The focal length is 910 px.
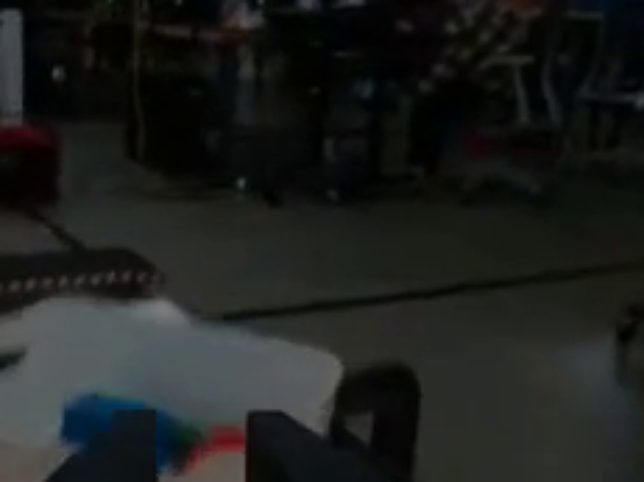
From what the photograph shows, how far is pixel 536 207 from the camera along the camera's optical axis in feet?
16.75

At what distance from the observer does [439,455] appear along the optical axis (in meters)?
2.37

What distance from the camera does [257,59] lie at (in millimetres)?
4827

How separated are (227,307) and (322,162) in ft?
5.72

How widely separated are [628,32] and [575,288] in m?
2.01

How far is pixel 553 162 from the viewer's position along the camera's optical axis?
217.96 inches

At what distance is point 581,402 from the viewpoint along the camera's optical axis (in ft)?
9.16

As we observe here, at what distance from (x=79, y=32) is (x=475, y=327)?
2984mm

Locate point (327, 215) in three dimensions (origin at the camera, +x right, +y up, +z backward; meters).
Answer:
(0.005, 0.120, -4.609)

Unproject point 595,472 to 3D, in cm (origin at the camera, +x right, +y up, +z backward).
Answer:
(65.0, -57.2, -238.8)

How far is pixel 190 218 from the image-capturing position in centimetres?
432.3

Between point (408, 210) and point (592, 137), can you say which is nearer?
point (408, 210)

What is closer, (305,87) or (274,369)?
(274,369)

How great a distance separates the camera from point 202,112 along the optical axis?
4.85 metres

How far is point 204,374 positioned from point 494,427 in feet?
7.00

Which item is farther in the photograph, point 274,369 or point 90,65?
point 90,65

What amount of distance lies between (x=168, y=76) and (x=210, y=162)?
518mm

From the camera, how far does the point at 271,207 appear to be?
15.193 feet

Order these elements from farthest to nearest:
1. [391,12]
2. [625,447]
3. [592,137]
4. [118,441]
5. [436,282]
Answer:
[592,137] → [391,12] → [436,282] → [625,447] → [118,441]

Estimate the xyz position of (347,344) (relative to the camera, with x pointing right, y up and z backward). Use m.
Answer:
(0.068, -0.337, -3.021)

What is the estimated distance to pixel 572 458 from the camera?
2.44m

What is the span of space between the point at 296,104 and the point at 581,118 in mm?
1657

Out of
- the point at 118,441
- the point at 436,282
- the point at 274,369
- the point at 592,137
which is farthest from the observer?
the point at 592,137
